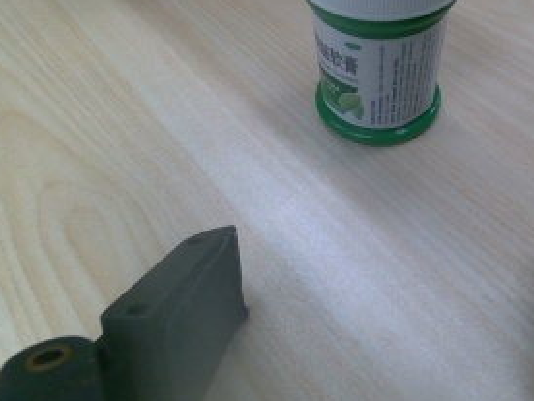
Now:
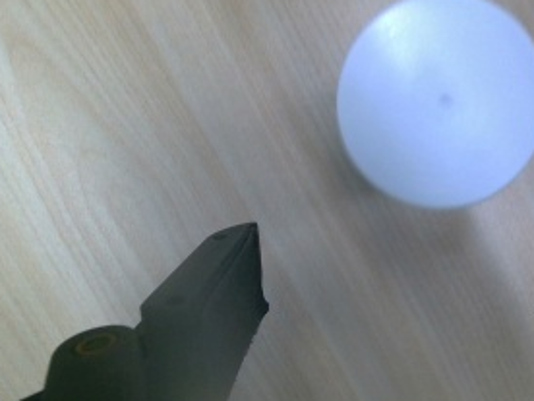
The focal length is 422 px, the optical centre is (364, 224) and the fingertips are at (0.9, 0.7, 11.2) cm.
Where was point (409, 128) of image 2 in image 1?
out of view
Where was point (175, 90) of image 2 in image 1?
[152, 118]
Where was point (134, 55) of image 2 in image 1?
[116, 102]
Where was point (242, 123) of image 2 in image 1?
[219, 129]
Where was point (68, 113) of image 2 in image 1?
[41, 156]
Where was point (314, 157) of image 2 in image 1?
[294, 140]
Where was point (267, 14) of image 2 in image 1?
[236, 56]
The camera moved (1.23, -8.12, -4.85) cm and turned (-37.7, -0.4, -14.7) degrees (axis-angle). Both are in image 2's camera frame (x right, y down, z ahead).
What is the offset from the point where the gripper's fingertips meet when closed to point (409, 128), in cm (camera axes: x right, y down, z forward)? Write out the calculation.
Same point in image 1: out of view, so can't triangulate
Depth by eye ≈ 8.1 cm
Right of the camera = (x - centre x) × depth / focal length = (409 - 364) × 8.1 / 422 = 0.9 cm
Down from the camera = (y - centre y) × depth / focal length = (128 - 224) × 8.1 / 422 = -1.8 cm
From the fingertips = (right, down, depth) - fingertips = (0.9, -1.8, 8.1) - (0.9, 0.7, 11.2) = (0.0, -2.5, -3.1) cm
Between the fingers? no
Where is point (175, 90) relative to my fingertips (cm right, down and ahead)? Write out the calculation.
Same point in image 1: (152, 118)
Lens distortion: small
Corrected for the turn = (152, 118) rotated by (37.7, 0.4, 14.7) degrees = (126, -416)
Parallax in y = -416 - 90 = -506 px
Pixels from centre = -416 - 224 = -640 px
Depth = (focal length × move down - pixels from centre × move ahead) / parallax = (422 × (-8.12) - (-640) × (-4.85)) / (-506) = (-3426.64 - 3104) / (-506) = -6530.64 / (-506) = 12.9 cm
Right of the camera = (x - centre x) × depth / focal length = (175 - 364) × 12.9 / 422 = -5.8 cm
Down from the camera = (y - centre y) × depth / focal length = (90 - 224) × 12.9 / 422 = -4.1 cm
From the fingertips = (right, down, depth) - fingertips = (-5.8, -4.1, 12.9) - (0.9, 0.7, 11.2) = (-6.7, -4.8, 1.7) cm
Between the fingers? no
